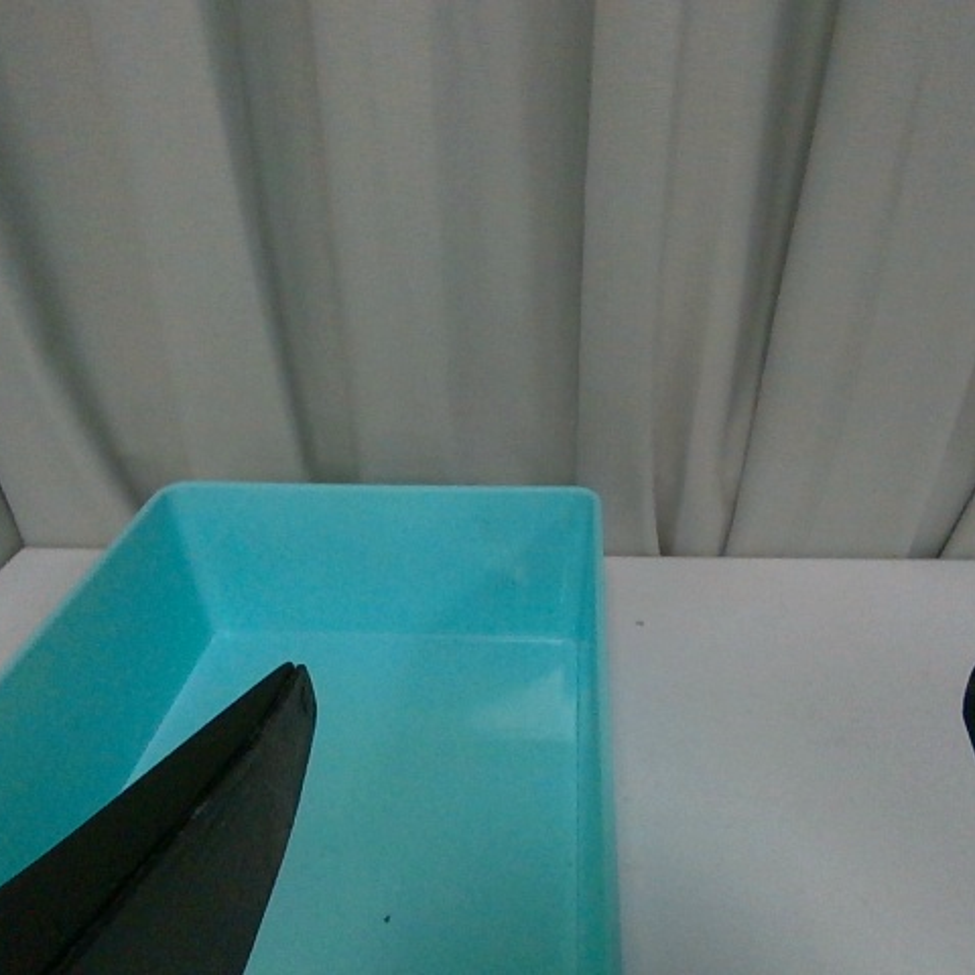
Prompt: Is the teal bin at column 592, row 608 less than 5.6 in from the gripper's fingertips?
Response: no

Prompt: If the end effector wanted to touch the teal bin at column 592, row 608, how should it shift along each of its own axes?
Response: right: 0.4 in, then down: 6.4 in, then forward: 8.8 in

